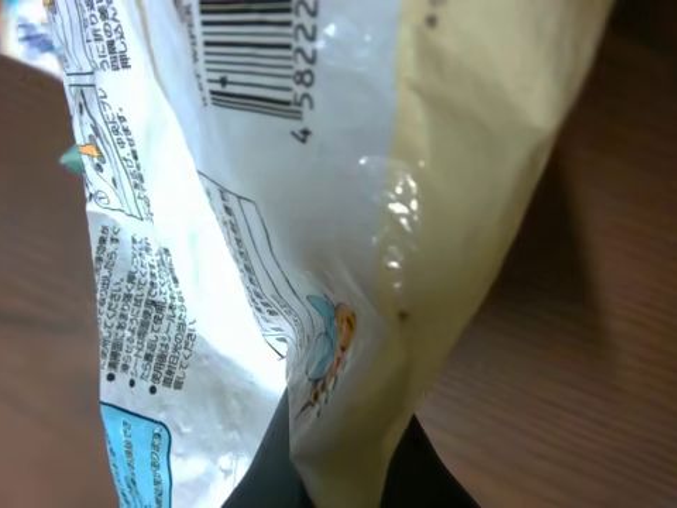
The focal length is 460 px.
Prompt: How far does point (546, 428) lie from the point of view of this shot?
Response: 19 cm.

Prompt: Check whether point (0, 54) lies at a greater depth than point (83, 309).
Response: No.

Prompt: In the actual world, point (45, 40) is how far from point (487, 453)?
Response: 24 cm.

